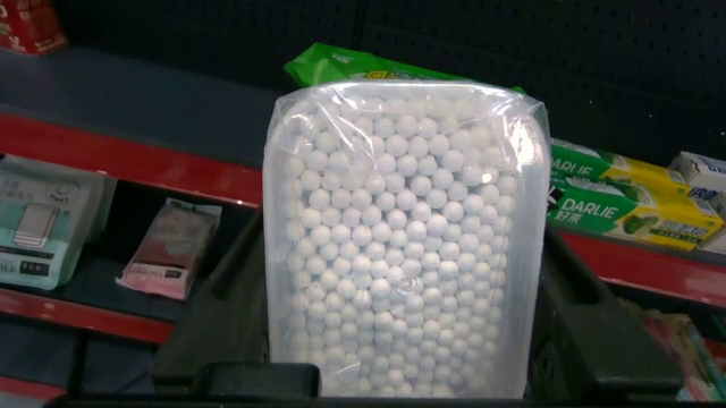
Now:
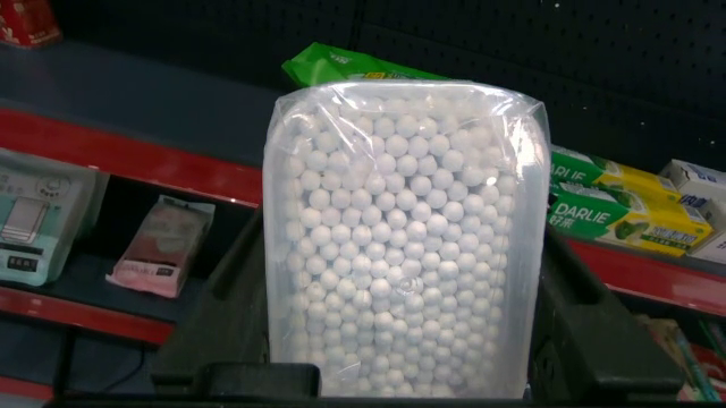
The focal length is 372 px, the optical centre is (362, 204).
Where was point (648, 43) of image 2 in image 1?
[654, 34]
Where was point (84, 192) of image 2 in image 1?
[93, 196]
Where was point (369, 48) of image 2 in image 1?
[371, 46]
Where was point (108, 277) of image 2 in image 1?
[117, 280]
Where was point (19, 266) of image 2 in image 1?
[32, 271]
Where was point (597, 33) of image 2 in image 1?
[602, 25]
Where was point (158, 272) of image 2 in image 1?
[166, 274]
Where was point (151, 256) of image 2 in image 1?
[159, 259]
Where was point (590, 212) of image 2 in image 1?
[597, 207]
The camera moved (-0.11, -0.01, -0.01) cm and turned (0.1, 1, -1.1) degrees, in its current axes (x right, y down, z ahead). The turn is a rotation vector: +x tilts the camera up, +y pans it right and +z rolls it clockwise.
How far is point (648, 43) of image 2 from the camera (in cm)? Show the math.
Same point in image 1: (654, 34)
Lens distortion: small
Without the rotation = (654, 34) rotated by (-0.1, -1, 1.1) degrees = (647, 43)
Parallax in x = 647 - 648 = -1 px, too small to triangulate
Depth by eye ≈ 53.2 cm
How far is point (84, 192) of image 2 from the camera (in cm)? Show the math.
Same point in image 1: (93, 196)
Lens distortion: small
Without the rotation = (93, 196) rotated by (-0.1, -1, 1.1) degrees = (83, 191)
Parallax in x = 83 - 84 = -1 px, too small to triangulate
Depth by eye ≈ 69.5 cm
